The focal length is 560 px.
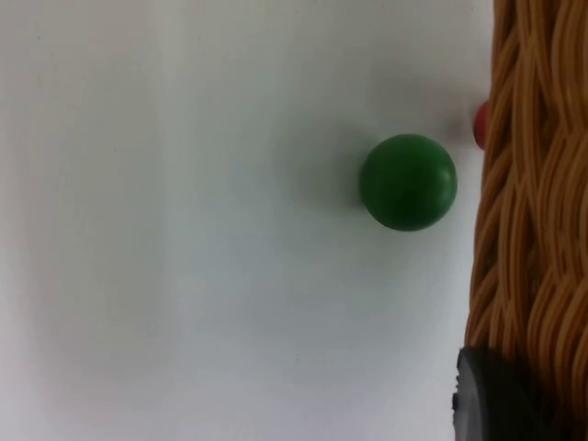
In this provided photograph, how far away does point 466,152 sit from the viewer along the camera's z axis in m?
0.31

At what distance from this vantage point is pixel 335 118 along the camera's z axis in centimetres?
26.5

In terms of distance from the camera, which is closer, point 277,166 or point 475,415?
point 475,415

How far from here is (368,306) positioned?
11.70 inches

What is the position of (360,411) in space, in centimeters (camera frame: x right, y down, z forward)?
(3.4, 9.8, 30.9)

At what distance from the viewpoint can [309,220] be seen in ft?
0.88

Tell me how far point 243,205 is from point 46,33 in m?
0.10

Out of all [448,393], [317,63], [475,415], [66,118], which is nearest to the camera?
[475,415]

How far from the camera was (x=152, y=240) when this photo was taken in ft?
0.76

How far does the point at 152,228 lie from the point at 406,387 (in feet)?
0.58

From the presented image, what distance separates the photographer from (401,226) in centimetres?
26.4

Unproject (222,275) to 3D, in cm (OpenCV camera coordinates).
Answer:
(-3.3, 2.0, 25.1)

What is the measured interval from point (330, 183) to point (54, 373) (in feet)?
0.47

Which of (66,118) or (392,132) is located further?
(392,132)

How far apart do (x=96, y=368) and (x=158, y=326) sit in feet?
0.10

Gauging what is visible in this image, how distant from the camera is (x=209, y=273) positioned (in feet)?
0.81

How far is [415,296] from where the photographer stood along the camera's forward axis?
313 mm

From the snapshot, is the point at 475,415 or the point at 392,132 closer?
the point at 475,415

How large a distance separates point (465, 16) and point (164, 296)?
0.673 feet

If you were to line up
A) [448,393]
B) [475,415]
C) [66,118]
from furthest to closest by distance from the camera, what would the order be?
1. [448,393]
2. [66,118]
3. [475,415]

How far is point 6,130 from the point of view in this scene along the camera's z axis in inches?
7.73

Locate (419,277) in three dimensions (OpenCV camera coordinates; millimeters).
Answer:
(67, 26, 311)

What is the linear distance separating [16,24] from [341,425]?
23.8 cm
